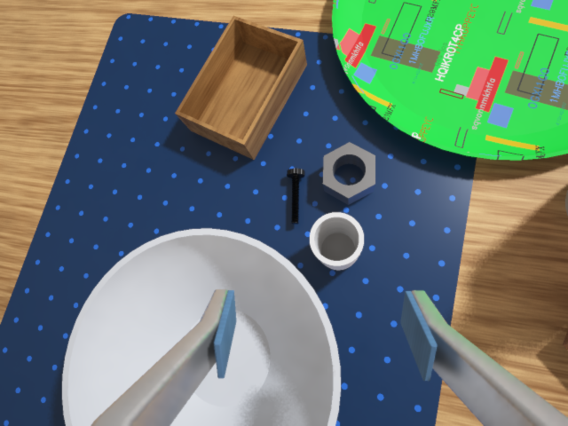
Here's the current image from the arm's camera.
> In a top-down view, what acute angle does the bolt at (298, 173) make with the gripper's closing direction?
about 89 deg
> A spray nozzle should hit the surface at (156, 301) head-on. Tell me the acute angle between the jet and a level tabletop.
about 42 deg
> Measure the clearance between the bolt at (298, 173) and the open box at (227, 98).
about 3.3 centimeters
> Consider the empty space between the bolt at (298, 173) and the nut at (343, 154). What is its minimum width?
about 1.6 centimeters
